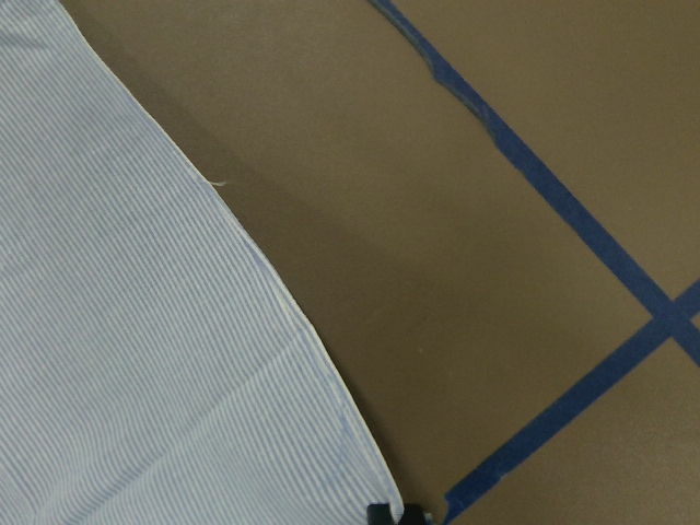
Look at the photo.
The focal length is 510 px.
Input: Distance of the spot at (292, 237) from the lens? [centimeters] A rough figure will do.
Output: ~23 cm
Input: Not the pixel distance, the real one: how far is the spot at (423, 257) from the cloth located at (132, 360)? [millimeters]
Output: ~136 mm
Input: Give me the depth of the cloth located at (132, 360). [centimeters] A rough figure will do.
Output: ~22 cm
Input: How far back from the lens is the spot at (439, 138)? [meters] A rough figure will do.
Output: ~0.22 m
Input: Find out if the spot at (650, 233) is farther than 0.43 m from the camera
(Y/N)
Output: N
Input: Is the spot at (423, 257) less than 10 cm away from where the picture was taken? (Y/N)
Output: N
